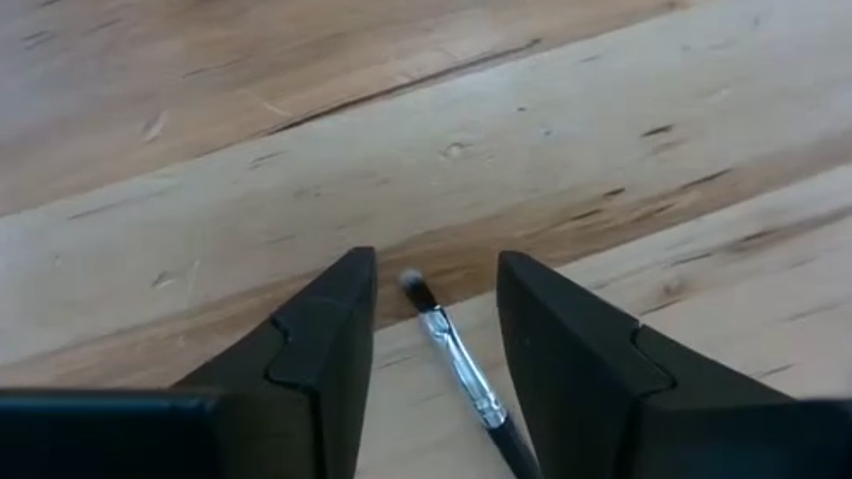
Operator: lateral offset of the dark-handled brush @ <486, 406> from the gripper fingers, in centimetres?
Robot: Right by 1 cm.
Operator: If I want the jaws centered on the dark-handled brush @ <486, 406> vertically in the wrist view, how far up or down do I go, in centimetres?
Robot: Down by 2 cm.
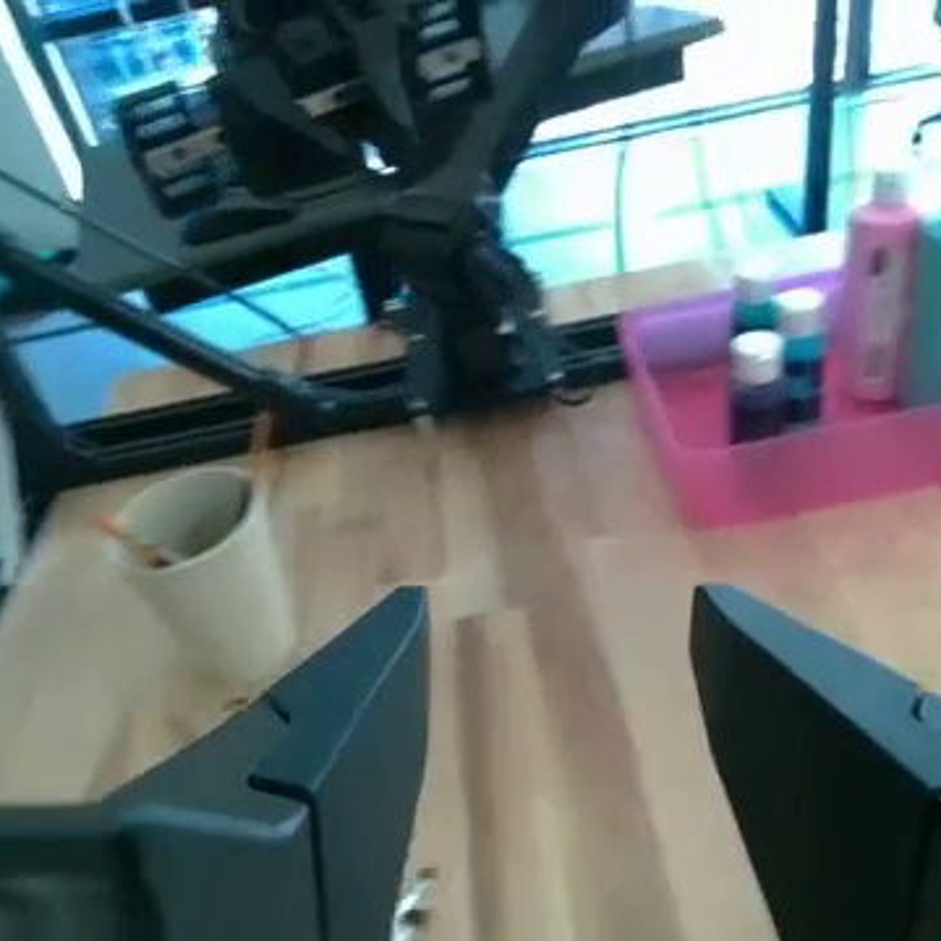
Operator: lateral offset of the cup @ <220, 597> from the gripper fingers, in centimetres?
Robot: Left by 15 cm.
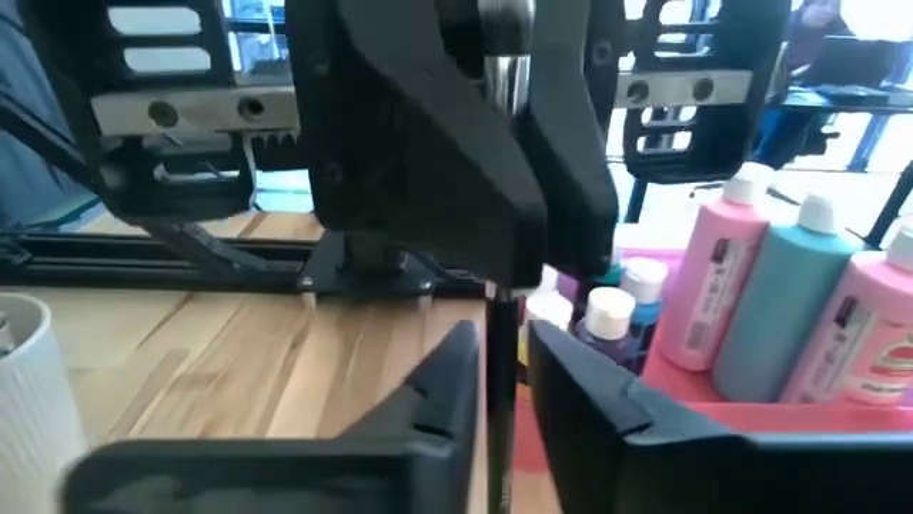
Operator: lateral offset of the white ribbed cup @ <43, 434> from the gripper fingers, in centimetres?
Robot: Left by 22 cm.
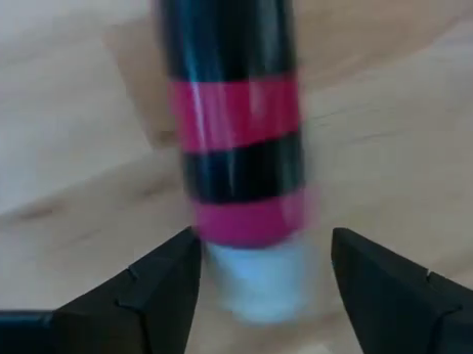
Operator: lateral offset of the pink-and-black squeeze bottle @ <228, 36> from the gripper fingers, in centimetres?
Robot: Left by 1 cm.
